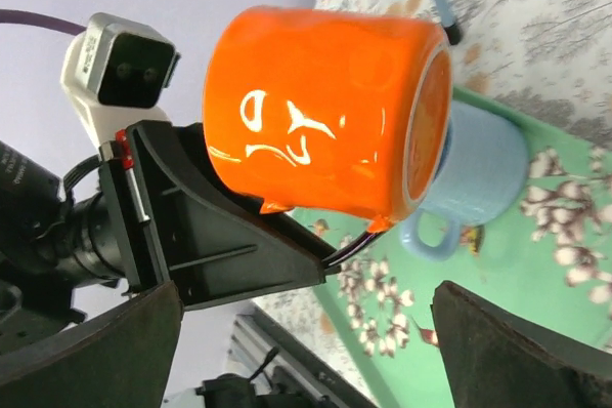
is a 6 centimetres opening between the fingers too small for the orange mug at (326, 102)?
A: Yes
B: No
Answer:
A
Looking at this image, is the orange mug at (326, 102) placed to the right or the left of the mint-green flowered tray at (576, 251)?
A: left
B: right
Answer:
A
Which direction, right or left, would a robot push the mint-green flowered tray at (576, 251) to get it to the pale blue mug at (483, 164)?
A: left
B: right
Answer:
A
Would carrying the orange mug at (326, 102) to the mint-green flowered tray at (576, 251) move it farther from the camera or closer to the camera?
A: closer
B: farther
Answer:
B
